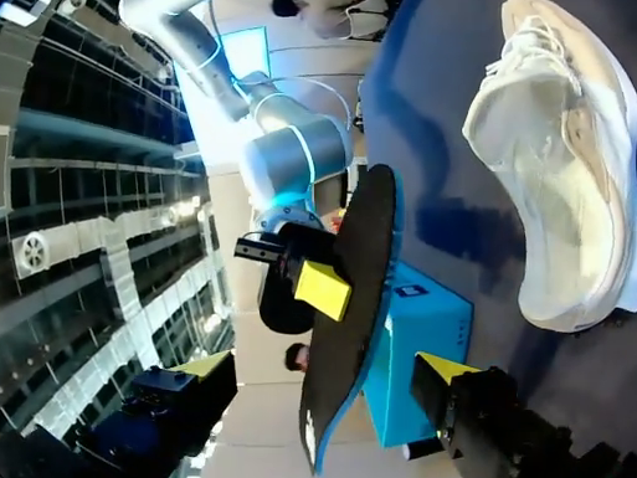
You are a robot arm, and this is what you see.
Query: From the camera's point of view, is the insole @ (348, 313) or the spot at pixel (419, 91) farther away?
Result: The spot at pixel (419, 91) is deeper.
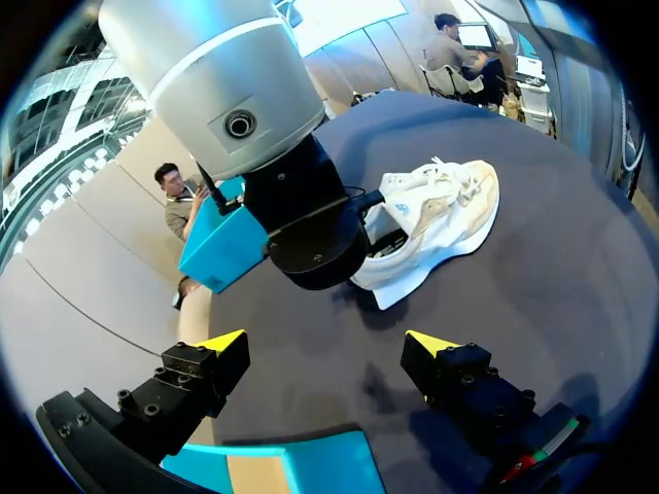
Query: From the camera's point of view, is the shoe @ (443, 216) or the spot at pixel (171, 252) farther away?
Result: The spot at pixel (171, 252) is deeper.
